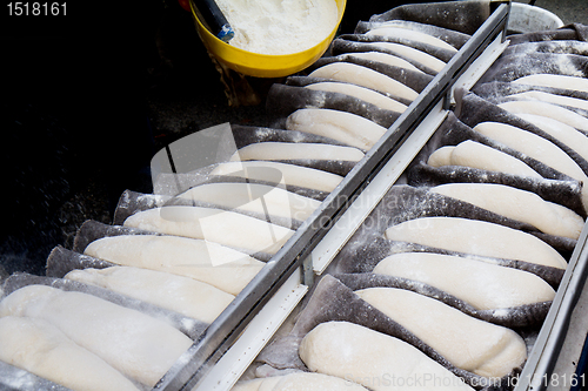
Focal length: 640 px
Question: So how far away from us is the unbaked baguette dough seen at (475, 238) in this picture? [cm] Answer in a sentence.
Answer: The depth is 115.6 centimetres.

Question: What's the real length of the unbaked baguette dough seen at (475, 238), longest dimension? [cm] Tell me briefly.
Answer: 32.0 centimetres.

